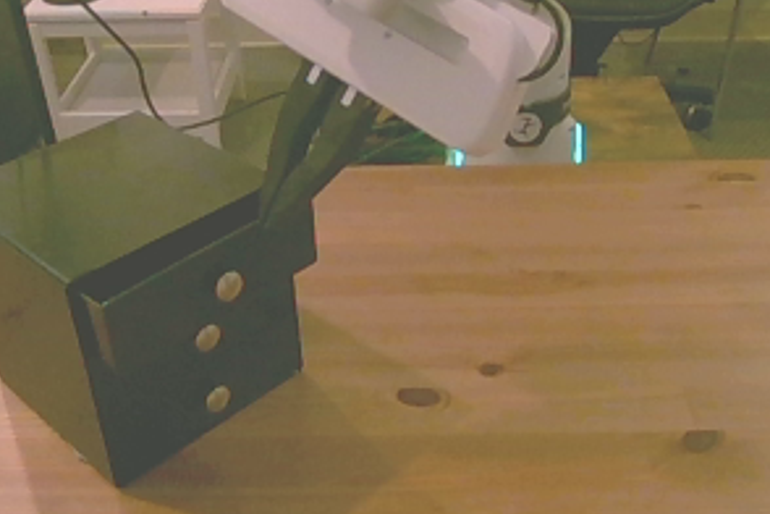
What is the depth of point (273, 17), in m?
0.590
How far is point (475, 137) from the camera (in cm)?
52.9
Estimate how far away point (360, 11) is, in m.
0.563
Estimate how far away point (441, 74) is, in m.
0.538
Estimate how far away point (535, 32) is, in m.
0.529
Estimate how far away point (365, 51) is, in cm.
56.1
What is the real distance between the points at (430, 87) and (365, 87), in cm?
4.0
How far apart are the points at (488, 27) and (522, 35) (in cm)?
1.8
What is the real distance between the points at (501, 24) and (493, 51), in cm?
1.4
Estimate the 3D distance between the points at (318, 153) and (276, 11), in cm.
8.7
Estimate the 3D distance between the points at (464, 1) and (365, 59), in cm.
6.4
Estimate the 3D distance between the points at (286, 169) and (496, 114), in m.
0.135
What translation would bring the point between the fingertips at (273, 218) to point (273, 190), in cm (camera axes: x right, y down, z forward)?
0.1, -1.7, -1.3
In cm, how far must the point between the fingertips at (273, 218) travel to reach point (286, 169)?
3.4
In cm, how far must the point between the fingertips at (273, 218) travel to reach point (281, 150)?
4.3
